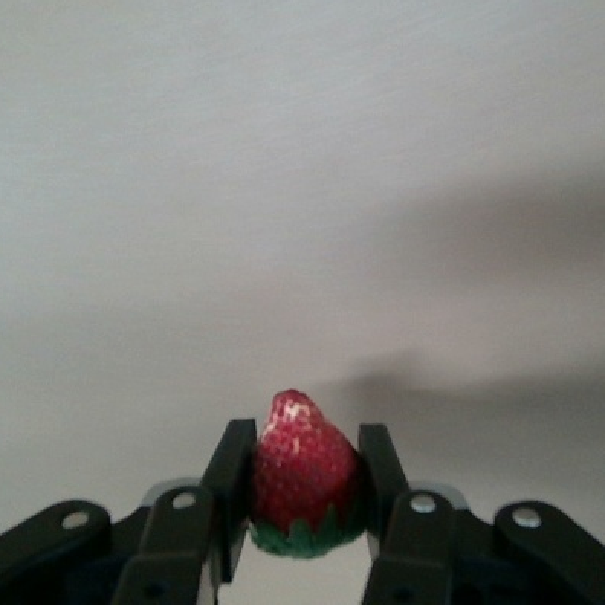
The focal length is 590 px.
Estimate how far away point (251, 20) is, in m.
0.185
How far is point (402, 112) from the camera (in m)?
0.179
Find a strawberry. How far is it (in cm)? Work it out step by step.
Pixel: (306, 514)
Edge pixels: (305, 557), (310, 399)
Size in pixels = √((310 - 305)² + (557 - 399)²) = 158 px
True size ≈ 3.5 cm
Distance from the camera = focal length × true size / size in pixels = 590 × 3.5 / 158 = 13.1 cm
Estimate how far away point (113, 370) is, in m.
0.222
